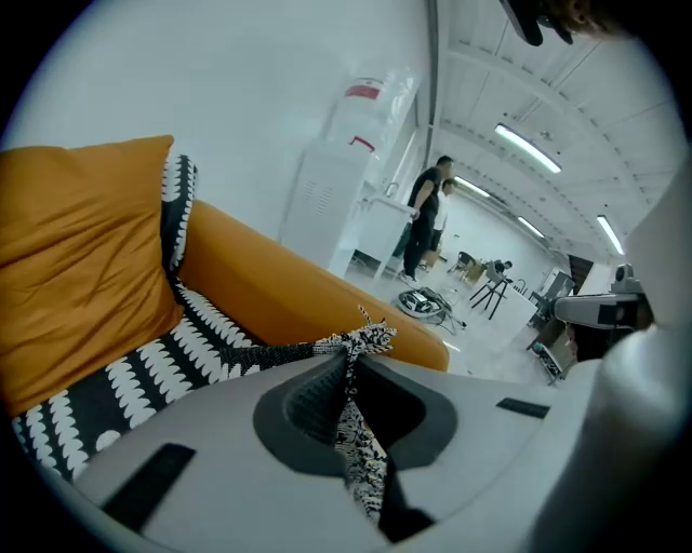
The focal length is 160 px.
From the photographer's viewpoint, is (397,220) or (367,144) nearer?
(367,144)

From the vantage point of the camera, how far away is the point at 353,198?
0.556m

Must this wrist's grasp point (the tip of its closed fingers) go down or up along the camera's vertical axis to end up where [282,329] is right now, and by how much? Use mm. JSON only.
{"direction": "down", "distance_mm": 26}

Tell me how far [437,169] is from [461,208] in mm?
3382

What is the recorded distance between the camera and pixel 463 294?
2505 mm

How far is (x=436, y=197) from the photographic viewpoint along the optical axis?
152.1 cm

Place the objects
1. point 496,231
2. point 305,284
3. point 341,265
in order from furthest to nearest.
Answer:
1. point 496,231
2. point 341,265
3. point 305,284

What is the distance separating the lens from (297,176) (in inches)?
24.10

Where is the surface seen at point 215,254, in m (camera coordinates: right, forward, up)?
(-0.232, 0.242, 0.034)

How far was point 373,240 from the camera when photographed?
159.1 cm

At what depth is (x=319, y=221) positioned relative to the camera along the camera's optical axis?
63.2cm

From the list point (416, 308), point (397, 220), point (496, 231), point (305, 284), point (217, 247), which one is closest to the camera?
point (305, 284)

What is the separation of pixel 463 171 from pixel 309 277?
5.251 meters

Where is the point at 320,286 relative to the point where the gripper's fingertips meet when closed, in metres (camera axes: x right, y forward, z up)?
(-0.042, 0.098, 0.036)

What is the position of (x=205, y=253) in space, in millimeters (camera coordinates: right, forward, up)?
(-269, 253, 39)

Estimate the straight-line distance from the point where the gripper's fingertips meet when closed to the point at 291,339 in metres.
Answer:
0.137

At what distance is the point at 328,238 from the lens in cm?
64.0

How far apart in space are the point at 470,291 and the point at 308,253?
3663 millimetres

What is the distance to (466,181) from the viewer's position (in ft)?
11.562

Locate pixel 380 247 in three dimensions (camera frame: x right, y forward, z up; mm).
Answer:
(327, 1597, 258)

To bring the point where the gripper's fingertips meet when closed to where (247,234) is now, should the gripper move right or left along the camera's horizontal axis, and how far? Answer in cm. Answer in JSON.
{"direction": "left", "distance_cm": 18.3}

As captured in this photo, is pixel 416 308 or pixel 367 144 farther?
pixel 416 308

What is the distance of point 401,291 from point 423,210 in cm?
88.4

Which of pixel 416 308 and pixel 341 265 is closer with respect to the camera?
pixel 341 265

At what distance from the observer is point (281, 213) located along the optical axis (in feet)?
2.223

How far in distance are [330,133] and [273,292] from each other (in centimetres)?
73.1

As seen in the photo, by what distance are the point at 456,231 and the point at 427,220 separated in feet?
11.410
